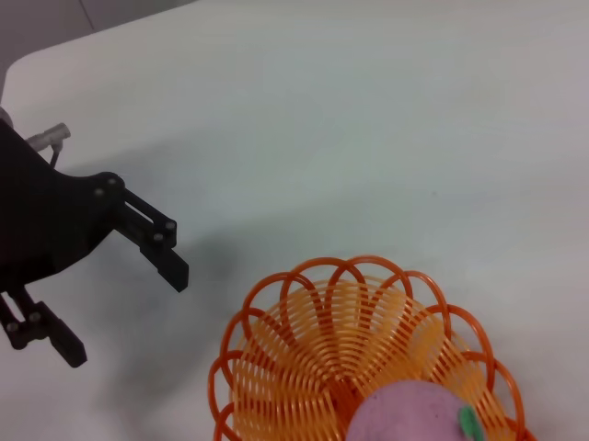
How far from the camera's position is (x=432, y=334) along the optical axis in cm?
25.6

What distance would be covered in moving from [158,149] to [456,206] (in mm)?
240

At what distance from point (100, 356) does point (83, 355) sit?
68 mm

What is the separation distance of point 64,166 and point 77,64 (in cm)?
17.6

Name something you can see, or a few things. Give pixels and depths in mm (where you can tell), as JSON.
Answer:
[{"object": "peach", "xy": [409, 415]}, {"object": "basket", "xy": [349, 353], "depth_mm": 278}]

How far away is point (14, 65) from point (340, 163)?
428 millimetres

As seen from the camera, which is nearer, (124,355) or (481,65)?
(124,355)

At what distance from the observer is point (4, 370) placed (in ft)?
1.08

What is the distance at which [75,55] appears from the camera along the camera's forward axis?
0.60m

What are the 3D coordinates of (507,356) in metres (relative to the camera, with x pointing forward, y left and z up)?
(0.273, -0.100, -0.065)

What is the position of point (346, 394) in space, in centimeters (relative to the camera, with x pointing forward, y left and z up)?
(26.7, -2.2, -8.2)

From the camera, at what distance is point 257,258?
1.143 feet

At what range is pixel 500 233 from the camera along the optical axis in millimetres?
324

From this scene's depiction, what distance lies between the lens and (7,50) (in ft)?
3.32

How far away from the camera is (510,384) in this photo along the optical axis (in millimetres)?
223

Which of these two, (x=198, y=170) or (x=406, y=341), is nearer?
(x=406, y=341)

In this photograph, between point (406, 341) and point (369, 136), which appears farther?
point (369, 136)

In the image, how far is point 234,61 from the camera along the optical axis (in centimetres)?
52.5
